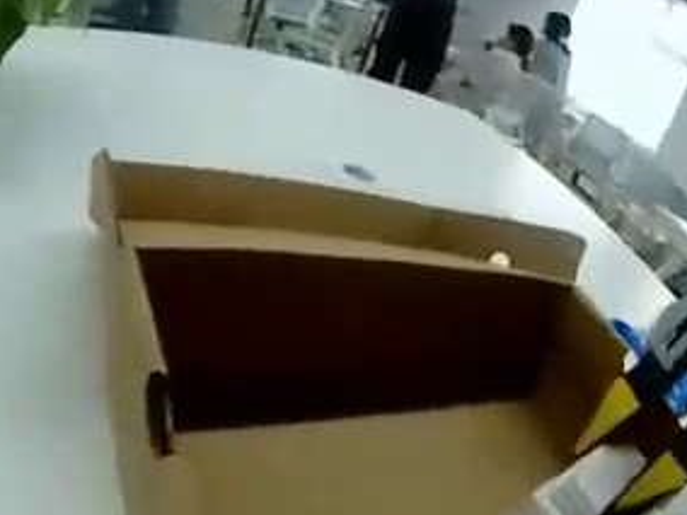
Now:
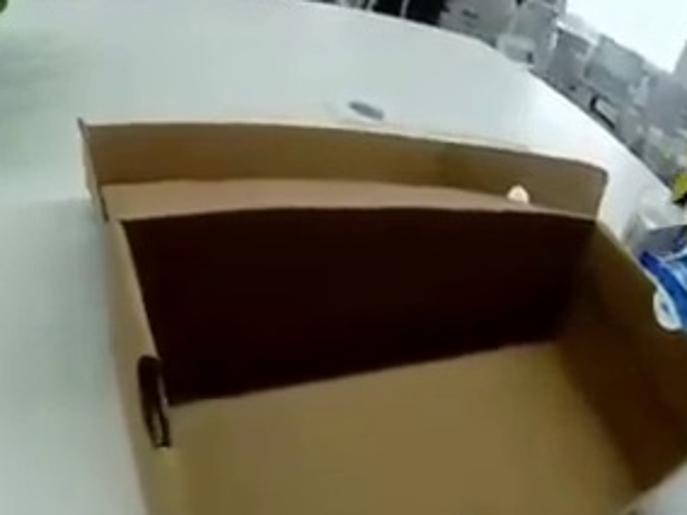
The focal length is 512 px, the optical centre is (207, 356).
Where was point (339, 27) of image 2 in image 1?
[337, 90]
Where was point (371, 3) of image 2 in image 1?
[366, 67]
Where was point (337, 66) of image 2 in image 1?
[333, 128]
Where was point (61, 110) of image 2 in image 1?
[66, 144]
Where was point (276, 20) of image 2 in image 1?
[277, 77]
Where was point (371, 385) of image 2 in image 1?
[355, 429]
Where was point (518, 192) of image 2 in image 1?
[500, 256]
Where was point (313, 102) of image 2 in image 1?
[309, 161]
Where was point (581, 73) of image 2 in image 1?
[566, 149]
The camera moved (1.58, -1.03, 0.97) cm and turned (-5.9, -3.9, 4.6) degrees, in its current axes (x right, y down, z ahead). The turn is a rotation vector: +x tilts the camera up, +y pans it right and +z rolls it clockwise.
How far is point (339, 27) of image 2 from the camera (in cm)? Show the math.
Same point in image 1: (337, 90)
Lens distortion: too large to triangulate
Depth ≈ 74.2 cm
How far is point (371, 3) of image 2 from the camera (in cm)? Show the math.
Same point in image 1: (366, 67)
Lens distortion: too large to triangulate
Depth ≈ 239.7 cm
